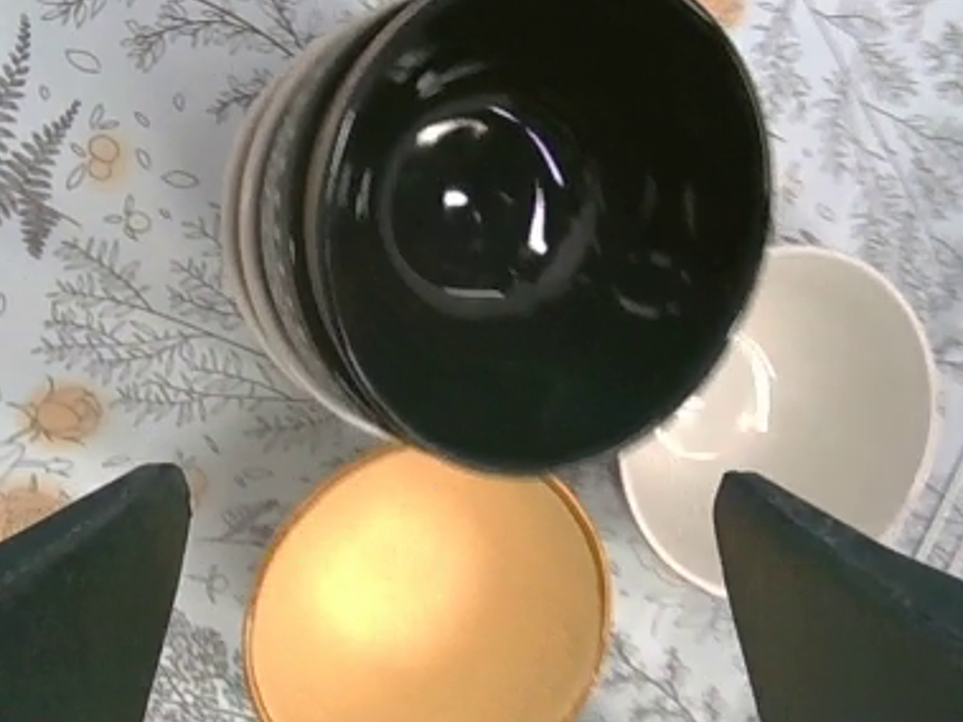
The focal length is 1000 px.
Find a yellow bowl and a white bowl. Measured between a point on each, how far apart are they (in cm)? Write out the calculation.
Yellow bowl: pixel (430, 616), depth ≈ 34.6 cm
White bowl: pixel (819, 400), depth ≈ 35.9 cm
Gap across the image ≈ 15.8 cm
Depth gap = 35.9 − 34.6 = 1.3 cm
Total distance = √(gap across the image² + depth gap²) = √(15.8² + 1.3²) = 15.9 cm
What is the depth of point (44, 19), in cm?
29.9
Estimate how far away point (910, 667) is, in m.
0.09
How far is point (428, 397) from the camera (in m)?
0.23
